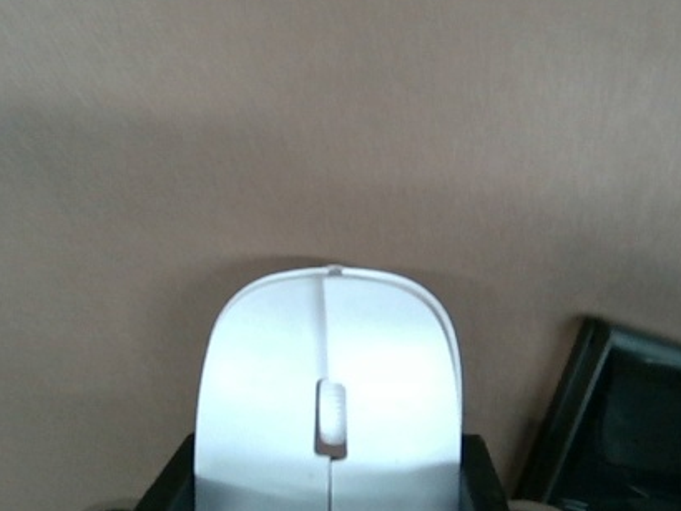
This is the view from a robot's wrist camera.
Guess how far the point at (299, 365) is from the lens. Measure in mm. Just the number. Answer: 132
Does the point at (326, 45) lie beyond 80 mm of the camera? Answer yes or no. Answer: yes
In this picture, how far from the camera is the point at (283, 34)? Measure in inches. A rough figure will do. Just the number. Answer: 6
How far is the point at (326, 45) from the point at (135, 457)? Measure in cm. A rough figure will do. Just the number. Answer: 11
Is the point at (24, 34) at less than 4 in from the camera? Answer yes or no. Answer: no
